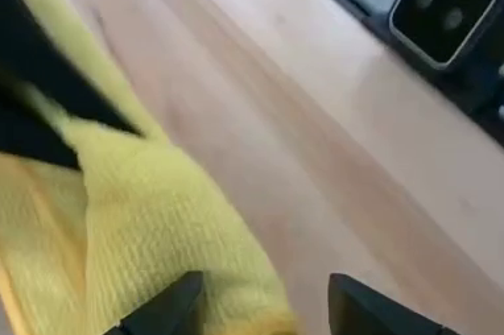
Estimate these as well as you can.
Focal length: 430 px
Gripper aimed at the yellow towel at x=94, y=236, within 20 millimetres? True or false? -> false
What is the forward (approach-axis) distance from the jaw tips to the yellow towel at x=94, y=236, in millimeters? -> about 10 millimetres
